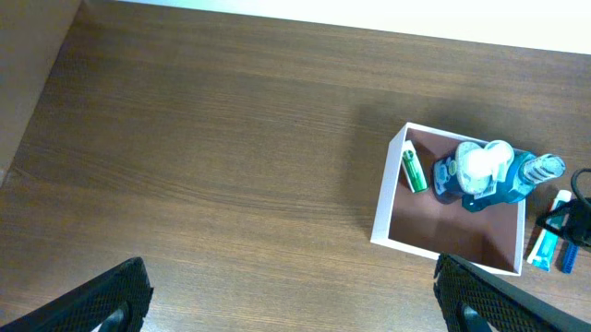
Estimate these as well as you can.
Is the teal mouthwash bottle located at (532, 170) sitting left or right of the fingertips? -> right
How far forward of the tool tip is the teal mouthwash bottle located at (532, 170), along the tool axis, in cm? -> 26.9
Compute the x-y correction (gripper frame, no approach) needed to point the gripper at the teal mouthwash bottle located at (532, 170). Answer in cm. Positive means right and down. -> 29.9, 9.9
